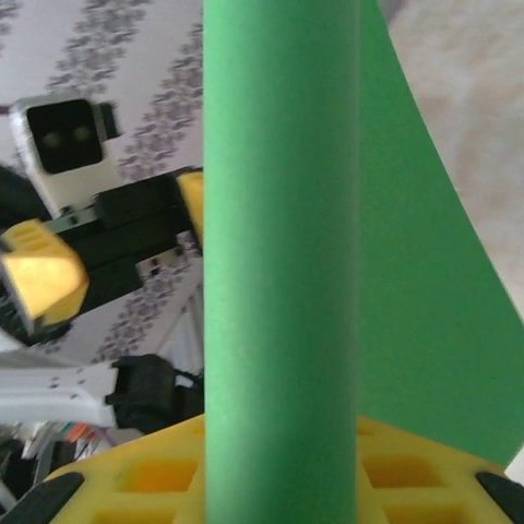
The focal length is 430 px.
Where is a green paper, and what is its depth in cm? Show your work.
Pixel: (280, 59)
Edges: (204, 261), (356, 261)
Size in pixels = 356 - 204 = 152 px
Real size: about 1.8 cm
Distance from the camera = focal length * real size / size in pixels = 430 * 1.8 / 152 = 5.1 cm
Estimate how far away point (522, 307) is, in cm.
31.6
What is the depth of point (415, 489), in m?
0.060
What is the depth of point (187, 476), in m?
0.070
